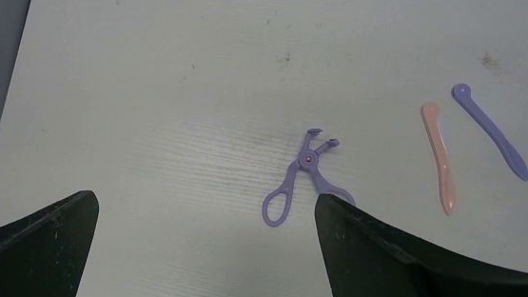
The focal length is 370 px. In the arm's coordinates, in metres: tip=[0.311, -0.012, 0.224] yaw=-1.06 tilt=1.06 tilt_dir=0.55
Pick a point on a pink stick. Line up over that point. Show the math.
Pink stick: at (440, 158)
Spot straight below the gripper: (228, 213)
Gap right in the picture ≈ 0.196 m
Gap up in the picture ≈ 0.051 m
Picture right, in the arm's axes = (cos(yaw), sin(yaw)) = (cos(-1.06), sin(-1.06)) = (0.489, -0.872)
Picture up, in the arm's axes = (-sin(yaw), cos(yaw)) = (0.872, 0.489)
Move = gap right × picture right + gap up × picture up = 0.196 × (0.489, -0.872) + 0.051 × (0.872, 0.489) = (0.140, -0.146) m
Goal = tip + move = (0.311, -0.012) + (0.140, -0.146) = (0.451, -0.158) m
Distance to move = √(0.140² + (-0.146)²) = 0.202 m
Lined up to begin with (within 0.02 m)? 0.202 ≥ 0.02, so no
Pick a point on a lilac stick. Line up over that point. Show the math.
Lilac stick: at (490, 128)
Spot straight below the gripper: (228, 213)
Gap right in the picture ≈ 0.243 m
Gap up in the picture ≈ 0.078 m
Picture right, in the arm's axes = (cos(yaw), sin(yaw)) = (cos(-1.06), sin(-1.06)) = (0.489, -0.872)
Picture up, in the arm's axes = (-sin(yaw), cos(yaw)) = (0.872, 0.489)
Move = gap right × picture right + gap up × picture up = 0.243 × (0.489, -0.872) + 0.078 × (0.872, 0.489) = (0.187, -0.174) m
Goal = tip + move = (0.311, -0.012) + (0.187, -0.174) = (0.498, -0.186) m
Distance to move = √(0.187² + (-0.174)²) = 0.255 m
Lined up to begin with (within 0.02 m)? 0.255 ≥ 0.02, so no
